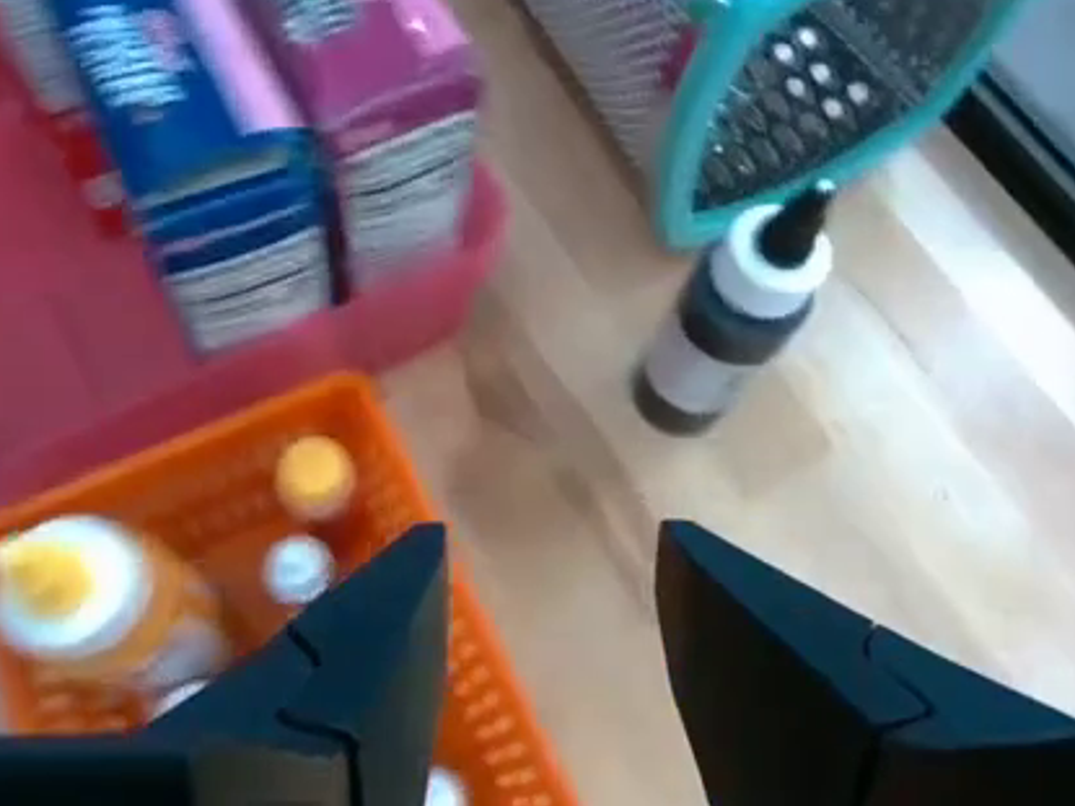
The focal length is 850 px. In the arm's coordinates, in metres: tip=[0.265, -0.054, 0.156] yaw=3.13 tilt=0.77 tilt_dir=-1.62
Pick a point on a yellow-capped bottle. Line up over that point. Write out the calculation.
Yellow-capped bottle: pixel (68, 597)
Spot straight below the gripper: (517, 672)
Offset right in the picture ≈ -0.091 m
Offset up in the picture ≈ 0.007 m
Picture right, in the arm's axes = (cos(yaw), sin(yaw)) = (cos(3.13), sin(3.13)) = (-1.000, 0.012)
Picture up, in the arm's axes = (-sin(yaw), cos(yaw)) = (-0.012, -1.000)
Move = offset right · picture right + offset up · picture up = -0.091 · (-1.000, 0.012) + 0.007 · (-0.012, -1.000) = (0.091, -0.008) m
New position = tip + move = (0.265, -0.054) + (0.091, -0.008) = (0.356, -0.062) m
Distance to move = √(0.091² + (-0.008)²) = 0.091 m
Lined up before the move (within 0.02 m)? 0.091 ≥ 0.02, so no
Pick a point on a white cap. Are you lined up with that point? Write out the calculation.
White cap: pixel (765, 270)
Spot straight below the gripper: (517, 672)
Offset right in the picture ≈ 0.062 m
Offset up in the picture ≈ 0.095 m
Picture right, in the arm's axes = (cos(yaw), sin(yaw)) = (cos(3.13), sin(3.13)) = (-1.000, 0.012)
Picture up, in the arm's axes = (-sin(yaw), cos(yaw)) = (-0.012, -1.000)
Move = offset right · picture right + offset up · picture up = 0.062 · (-1.000, 0.012) + 0.095 · (-0.012, -1.000) = (-0.063, -0.094) m
New position = tip + move = (0.265, -0.054) + (-0.063, -0.094) = (0.202, -0.148) m
Distance to move = √((-0.063)² + (-0.094)²) = 0.113 m
Lined up (within 0.02 m)? 0.113 ≥ 0.02, so no
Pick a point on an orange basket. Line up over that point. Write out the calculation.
Orange basket: pixel (224, 519)
Spot straight below the gripper: (517, 672)
Offset right in the picture ≈ -0.088 m
Offset up in the picture ≈ 0.049 m
Picture right, in the arm's axes = (cos(yaw), sin(yaw)) = (cos(3.13), sin(3.13)) = (-1.000, 0.012)
Picture up, in the arm's axes = (-sin(yaw), cos(yaw)) = (-0.012, -1.000)
Move = offset right · picture right + offset up · picture up = -0.088 · (-1.000, 0.012) + 0.049 · (-0.012, -1.000) = (0.087, -0.050) m
New position = tip + move = (0.265, -0.054) + (0.087, -0.050) = (0.352, -0.104) m
Distance to move = √(0.087² + (-0.050)²) = 0.100 m
Lined up before the move (within 0.02 m)? 0.100 ≥ 0.02, so no
